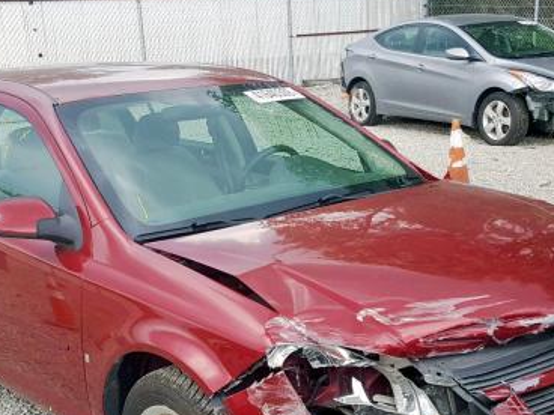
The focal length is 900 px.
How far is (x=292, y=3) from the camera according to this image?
61.9 ft

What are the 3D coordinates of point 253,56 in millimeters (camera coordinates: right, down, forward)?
(-487, -3135, 18961)

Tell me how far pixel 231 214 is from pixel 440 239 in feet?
2.69

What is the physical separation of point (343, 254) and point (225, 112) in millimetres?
1336

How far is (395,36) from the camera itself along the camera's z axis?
13013 millimetres

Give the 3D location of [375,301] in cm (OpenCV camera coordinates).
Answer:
(30, 28, 269)

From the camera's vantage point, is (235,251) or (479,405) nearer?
(479,405)

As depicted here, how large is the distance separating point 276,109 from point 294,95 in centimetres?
25

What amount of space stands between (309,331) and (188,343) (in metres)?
0.44

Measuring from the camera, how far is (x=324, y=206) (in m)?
3.59

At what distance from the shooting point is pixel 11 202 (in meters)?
3.39

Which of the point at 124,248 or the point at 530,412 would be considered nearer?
the point at 530,412

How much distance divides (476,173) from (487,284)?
7.12 m

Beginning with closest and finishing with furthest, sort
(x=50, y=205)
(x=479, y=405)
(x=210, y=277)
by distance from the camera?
(x=479, y=405)
(x=210, y=277)
(x=50, y=205)

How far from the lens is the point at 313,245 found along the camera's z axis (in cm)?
310

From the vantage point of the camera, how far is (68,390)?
3489 millimetres

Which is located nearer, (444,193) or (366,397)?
(366,397)

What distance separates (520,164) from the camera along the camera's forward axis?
1015 cm

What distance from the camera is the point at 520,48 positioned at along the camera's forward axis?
38.9ft

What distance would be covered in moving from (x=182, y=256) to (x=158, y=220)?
32 cm

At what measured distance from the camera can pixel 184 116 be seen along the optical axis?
396cm

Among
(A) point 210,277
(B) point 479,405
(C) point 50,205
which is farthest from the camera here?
(C) point 50,205

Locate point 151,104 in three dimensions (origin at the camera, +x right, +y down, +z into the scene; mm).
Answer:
(-544, -444, 3924)
